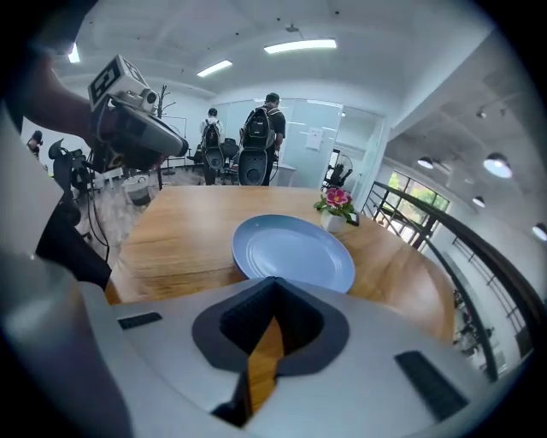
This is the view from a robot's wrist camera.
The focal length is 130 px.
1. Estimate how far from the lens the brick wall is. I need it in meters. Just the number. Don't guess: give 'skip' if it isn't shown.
skip
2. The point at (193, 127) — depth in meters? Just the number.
3.5
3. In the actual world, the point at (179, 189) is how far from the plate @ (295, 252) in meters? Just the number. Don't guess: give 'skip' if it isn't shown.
0.6
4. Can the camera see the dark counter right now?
No
